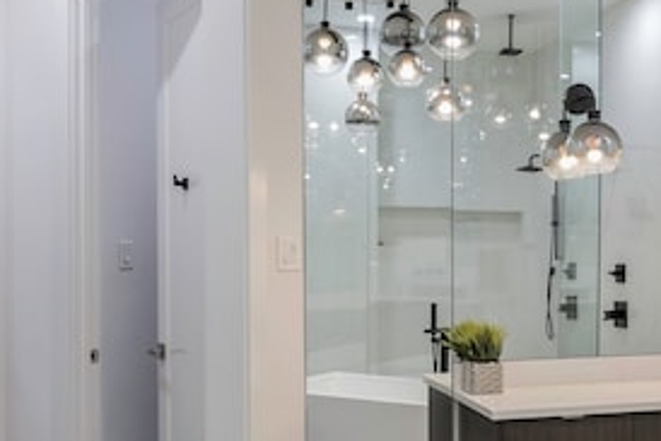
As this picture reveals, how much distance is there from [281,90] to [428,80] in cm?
80

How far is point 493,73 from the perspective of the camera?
349cm

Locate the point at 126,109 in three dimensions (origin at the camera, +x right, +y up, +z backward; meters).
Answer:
(-0.87, 0.48, -3.85)

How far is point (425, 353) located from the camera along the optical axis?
11.2 ft

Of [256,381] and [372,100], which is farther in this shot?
[372,100]

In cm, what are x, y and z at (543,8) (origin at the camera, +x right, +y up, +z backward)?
(91, 90, -353)

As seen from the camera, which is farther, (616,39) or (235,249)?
(616,39)

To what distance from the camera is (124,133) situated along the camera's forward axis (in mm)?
3851

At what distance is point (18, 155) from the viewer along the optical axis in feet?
11.9

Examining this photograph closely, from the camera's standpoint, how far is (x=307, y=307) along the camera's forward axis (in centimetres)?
308

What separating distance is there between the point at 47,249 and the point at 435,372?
5.29 ft

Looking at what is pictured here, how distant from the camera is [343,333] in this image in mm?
3315

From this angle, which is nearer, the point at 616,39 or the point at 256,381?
the point at 256,381

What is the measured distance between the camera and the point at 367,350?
3374 mm

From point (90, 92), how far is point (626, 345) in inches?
93.8

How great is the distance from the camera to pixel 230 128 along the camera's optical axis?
2895 mm

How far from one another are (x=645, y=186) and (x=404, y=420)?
1405mm

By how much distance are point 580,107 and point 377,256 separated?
1.06 metres

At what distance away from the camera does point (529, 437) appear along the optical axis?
2.71 m

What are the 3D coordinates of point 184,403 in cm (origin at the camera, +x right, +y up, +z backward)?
(-58, -74, -351)

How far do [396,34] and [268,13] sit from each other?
0.65 meters
